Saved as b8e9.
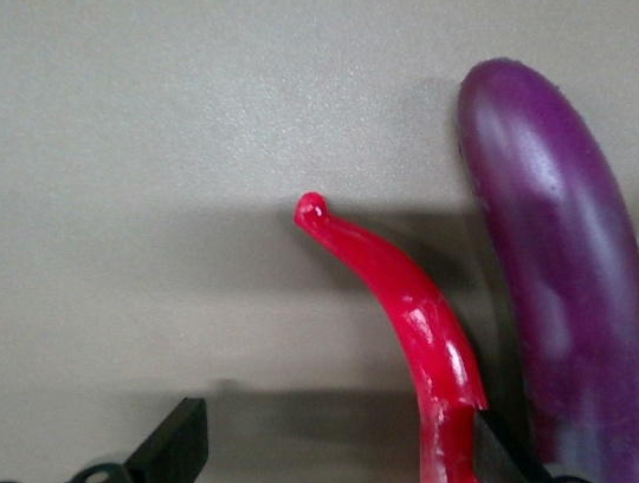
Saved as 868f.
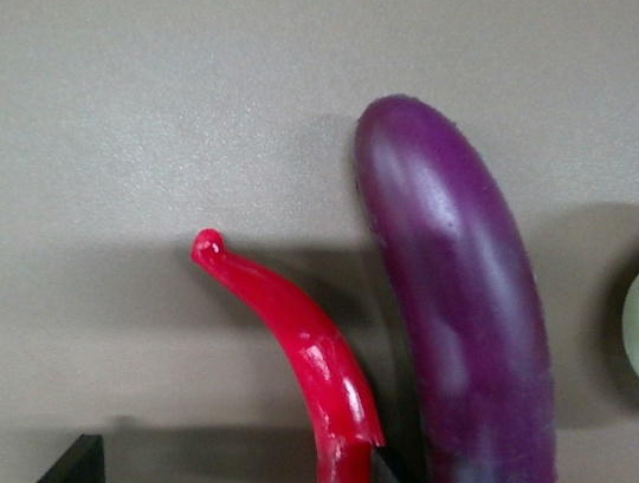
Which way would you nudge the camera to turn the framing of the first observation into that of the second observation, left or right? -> right
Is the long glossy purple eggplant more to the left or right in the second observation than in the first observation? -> left
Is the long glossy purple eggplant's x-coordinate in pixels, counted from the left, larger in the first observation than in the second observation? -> yes
